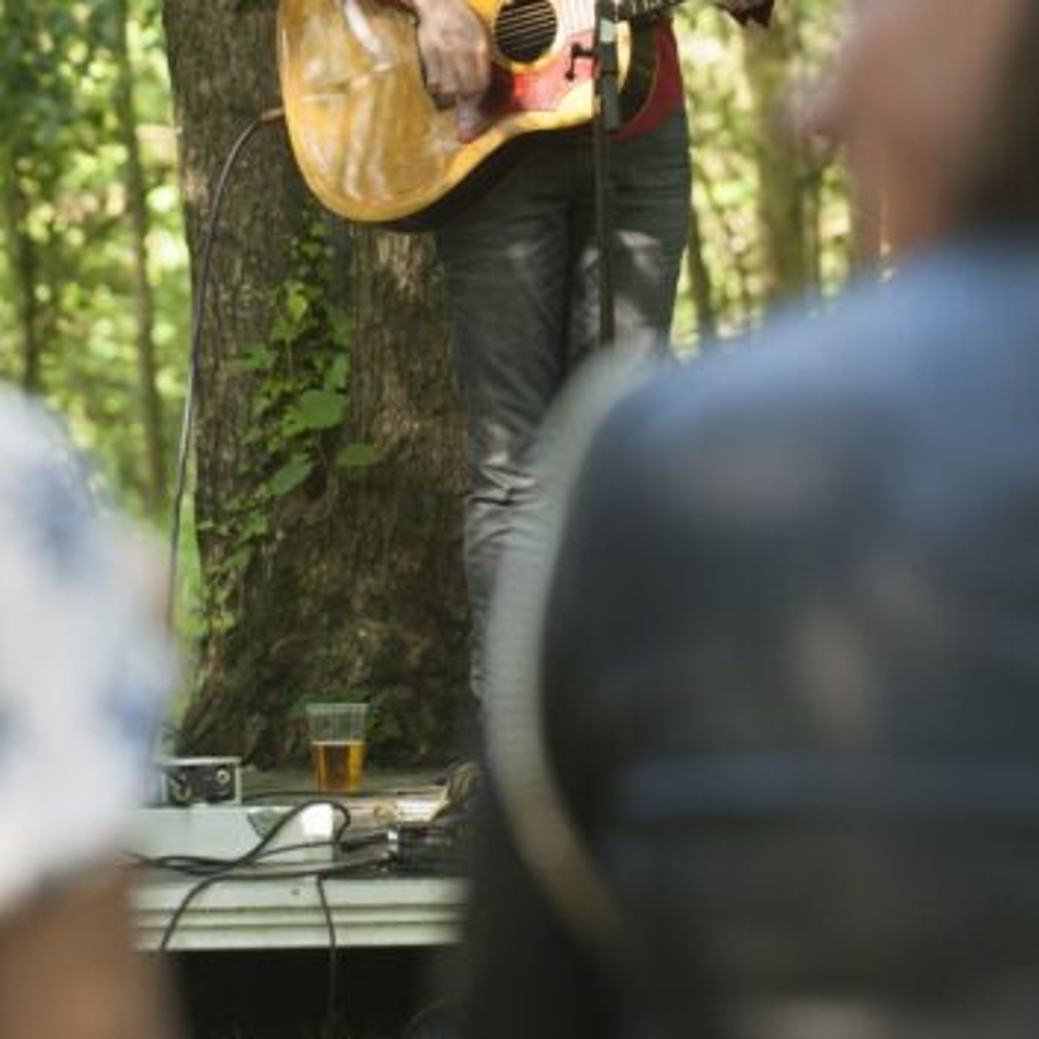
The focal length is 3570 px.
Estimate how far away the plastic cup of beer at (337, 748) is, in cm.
667.2
